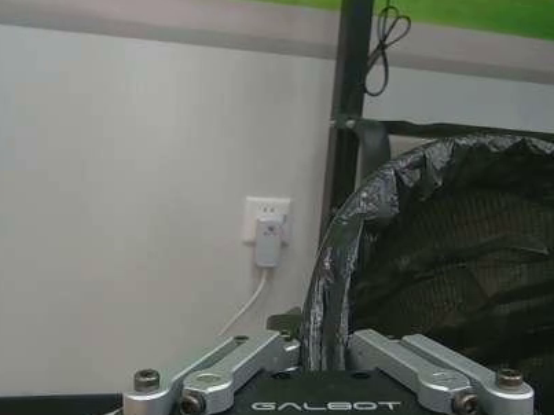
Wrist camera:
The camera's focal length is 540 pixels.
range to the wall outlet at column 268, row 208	98.4 cm
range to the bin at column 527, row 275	26.1 cm
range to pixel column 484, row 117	104.8 cm
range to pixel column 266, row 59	94.4 cm
